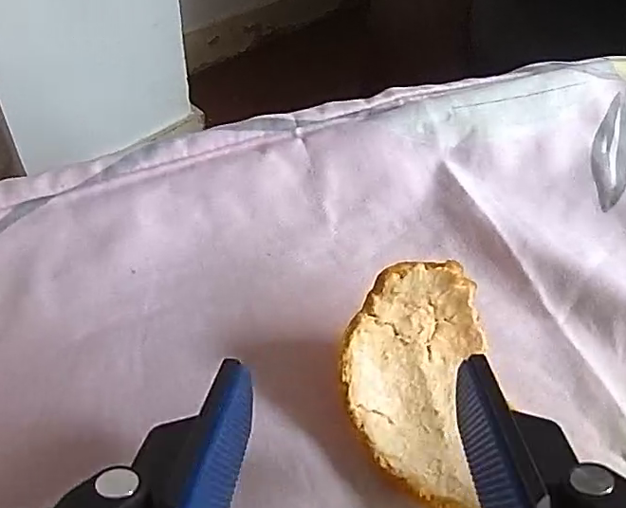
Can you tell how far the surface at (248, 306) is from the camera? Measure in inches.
6.7 in from the camera.
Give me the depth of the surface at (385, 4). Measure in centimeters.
77.4 cm from the camera.
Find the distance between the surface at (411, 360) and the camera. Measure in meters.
Maybe 0.151 m.
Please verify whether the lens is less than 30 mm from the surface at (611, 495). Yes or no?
no
